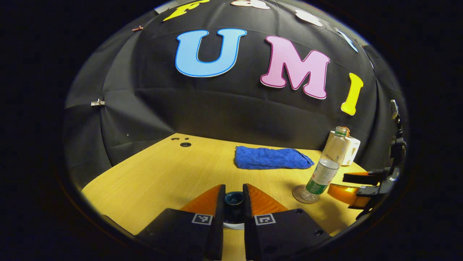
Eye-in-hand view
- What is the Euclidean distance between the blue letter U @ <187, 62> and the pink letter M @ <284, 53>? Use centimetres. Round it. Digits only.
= 44
